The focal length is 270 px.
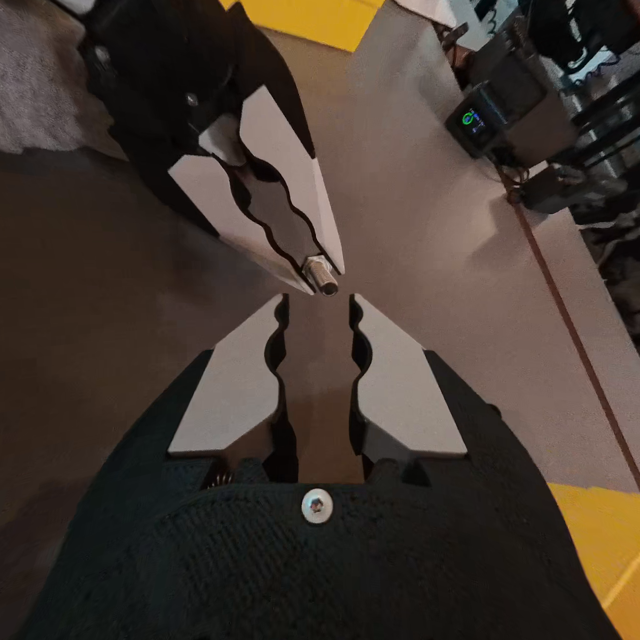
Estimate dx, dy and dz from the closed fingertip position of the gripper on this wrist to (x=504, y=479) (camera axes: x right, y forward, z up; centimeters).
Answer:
(4.0, -9.5, -4.8)

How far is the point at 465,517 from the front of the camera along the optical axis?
4.9cm

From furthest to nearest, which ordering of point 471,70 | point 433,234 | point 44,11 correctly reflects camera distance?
point 471,70
point 433,234
point 44,11

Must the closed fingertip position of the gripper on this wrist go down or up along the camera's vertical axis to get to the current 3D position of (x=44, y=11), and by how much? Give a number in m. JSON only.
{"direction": "up", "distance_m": 0.151}

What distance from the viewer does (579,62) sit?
1.696 meters

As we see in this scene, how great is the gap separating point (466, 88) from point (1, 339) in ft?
2.478

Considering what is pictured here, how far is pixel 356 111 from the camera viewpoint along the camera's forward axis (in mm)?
323

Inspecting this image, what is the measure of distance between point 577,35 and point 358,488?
2926mm

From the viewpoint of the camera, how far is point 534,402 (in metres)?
0.312

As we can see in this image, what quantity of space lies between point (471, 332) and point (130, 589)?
32.9cm

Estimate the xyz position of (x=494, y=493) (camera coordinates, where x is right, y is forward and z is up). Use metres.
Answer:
(0.036, 0.056, -0.036)

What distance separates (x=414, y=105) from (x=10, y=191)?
44.6 cm

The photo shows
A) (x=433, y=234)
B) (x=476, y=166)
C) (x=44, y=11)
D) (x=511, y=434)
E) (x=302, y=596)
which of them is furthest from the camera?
(x=476, y=166)

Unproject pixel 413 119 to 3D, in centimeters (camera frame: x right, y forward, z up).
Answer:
(12.9, 36.8, 27.5)

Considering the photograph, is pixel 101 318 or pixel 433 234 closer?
pixel 101 318

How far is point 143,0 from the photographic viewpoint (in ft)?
0.394

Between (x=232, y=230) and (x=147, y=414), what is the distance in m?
0.110

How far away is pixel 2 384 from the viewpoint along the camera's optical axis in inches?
5.67

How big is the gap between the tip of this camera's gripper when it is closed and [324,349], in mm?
81

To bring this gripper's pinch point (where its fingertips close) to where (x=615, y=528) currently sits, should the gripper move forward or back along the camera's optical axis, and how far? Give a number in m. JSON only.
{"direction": "forward", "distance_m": 0.026}

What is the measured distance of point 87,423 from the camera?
0.154 metres

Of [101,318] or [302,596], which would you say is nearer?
[302,596]

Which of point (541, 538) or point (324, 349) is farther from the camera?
point (324, 349)

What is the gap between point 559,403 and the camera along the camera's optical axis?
0.330 m

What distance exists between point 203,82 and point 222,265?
0.358ft

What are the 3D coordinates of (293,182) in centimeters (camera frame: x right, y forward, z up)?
(-1.4, 14.5, 7.4)

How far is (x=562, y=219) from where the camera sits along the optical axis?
46.6 cm
